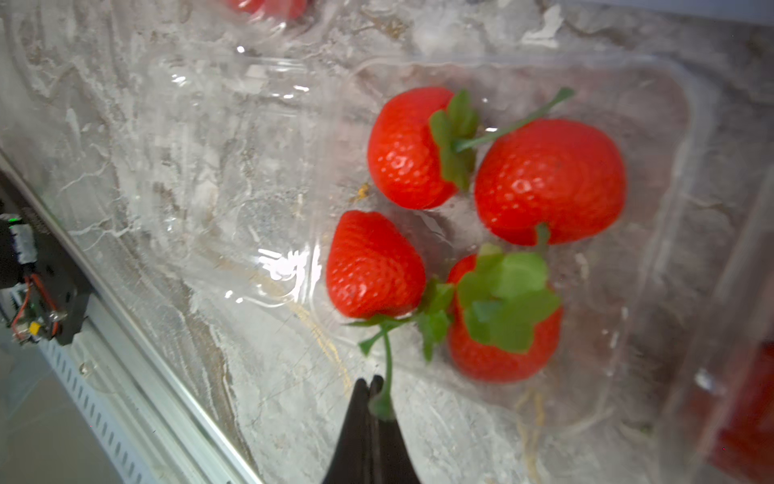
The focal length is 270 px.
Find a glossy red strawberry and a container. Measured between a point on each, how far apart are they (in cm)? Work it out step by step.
Glossy red strawberry: at (375, 269), depth ≈ 9.6 cm
Container: at (638, 98), depth ≈ 9.1 cm
Gap in the image plane ≈ 10.4 cm
Depth gap = 9.6 − 9.1 = 0.5 cm
Total distance = √(gap in the image plane² + depth gap²) = √(10.4² + 0.5²) = 10.4 cm
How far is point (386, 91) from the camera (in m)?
0.124
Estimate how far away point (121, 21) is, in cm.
19.3
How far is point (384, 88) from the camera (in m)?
0.124
